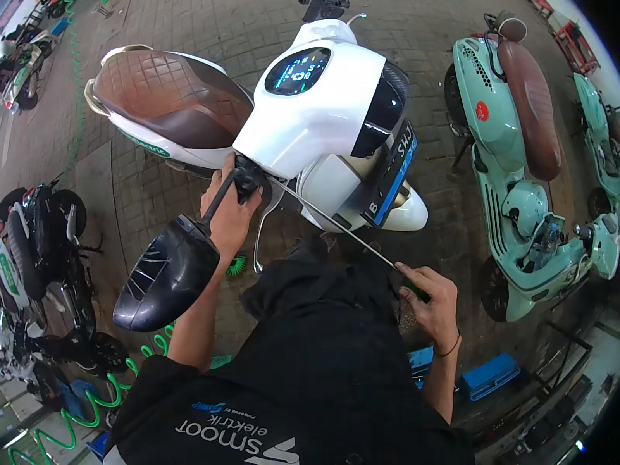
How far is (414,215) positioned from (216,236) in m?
0.764

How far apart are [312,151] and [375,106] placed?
12.0cm

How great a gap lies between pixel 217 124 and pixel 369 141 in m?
0.577

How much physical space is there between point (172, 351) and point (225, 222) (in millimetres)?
232

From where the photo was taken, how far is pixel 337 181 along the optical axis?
0.524 meters

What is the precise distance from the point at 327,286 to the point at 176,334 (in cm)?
27.4

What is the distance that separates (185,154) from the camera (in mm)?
822

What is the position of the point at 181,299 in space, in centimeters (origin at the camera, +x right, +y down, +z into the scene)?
(-11.1, 6.0, 18.2)

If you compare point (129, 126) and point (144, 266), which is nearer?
point (144, 266)

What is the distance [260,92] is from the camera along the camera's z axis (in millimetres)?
361

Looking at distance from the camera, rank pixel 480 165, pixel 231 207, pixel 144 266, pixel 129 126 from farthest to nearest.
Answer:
pixel 480 165
pixel 129 126
pixel 231 207
pixel 144 266

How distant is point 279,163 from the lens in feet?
1.152

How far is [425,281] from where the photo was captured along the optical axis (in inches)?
13.61

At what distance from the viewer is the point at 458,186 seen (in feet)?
4.230

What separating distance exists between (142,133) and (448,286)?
3.494 ft

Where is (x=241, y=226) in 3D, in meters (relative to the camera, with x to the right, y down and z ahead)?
(-0.100, -0.009, 0.342)

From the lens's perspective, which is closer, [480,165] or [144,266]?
[144,266]

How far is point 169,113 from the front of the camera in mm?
652

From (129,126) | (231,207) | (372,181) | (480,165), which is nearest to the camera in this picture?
(231,207)

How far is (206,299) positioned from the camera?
0.318 m

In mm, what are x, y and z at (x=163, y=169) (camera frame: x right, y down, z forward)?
(-1014, -444, 1406)

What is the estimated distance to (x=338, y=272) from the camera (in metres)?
0.434

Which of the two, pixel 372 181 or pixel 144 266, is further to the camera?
pixel 372 181
